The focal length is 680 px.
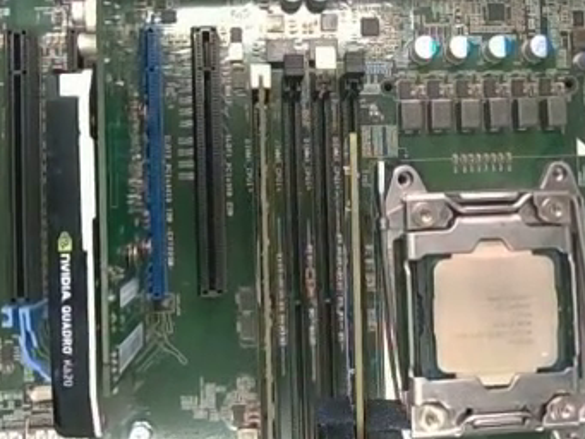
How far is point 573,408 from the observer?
0.238 meters

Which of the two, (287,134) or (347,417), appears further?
(287,134)

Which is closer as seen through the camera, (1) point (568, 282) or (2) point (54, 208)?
(2) point (54, 208)

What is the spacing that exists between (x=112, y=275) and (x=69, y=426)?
0.037 meters

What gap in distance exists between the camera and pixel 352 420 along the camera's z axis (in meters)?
0.150

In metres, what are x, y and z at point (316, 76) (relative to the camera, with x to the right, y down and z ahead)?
(0.008, -0.049, 0.229)

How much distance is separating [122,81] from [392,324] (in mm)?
121

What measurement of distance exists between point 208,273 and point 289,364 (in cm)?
4.1

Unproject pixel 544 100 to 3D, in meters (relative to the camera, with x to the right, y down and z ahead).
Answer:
(0.089, -0.042, 0.234)

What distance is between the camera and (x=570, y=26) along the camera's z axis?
0.238 m

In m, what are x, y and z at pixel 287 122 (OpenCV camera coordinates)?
(-0.002, -0.033, 0.231)

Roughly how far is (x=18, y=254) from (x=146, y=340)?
5.2cm

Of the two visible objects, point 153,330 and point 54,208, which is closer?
point 54,208

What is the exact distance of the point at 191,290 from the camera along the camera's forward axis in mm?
235

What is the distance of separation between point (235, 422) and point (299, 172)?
0.288 ft

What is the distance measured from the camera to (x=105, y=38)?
162mm

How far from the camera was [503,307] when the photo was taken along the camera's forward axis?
23.3cm

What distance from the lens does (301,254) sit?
0.769 feet

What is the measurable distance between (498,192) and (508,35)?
0.188 ft

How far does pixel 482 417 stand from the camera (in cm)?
23.6

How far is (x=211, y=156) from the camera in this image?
0.231 meters
